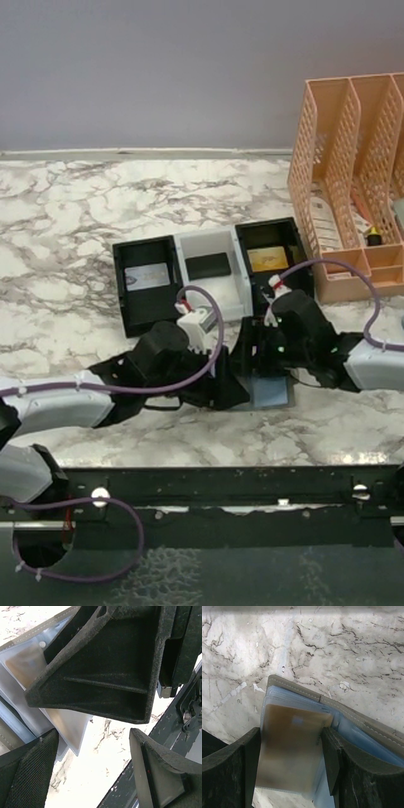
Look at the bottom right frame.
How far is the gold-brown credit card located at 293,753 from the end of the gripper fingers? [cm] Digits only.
2.2
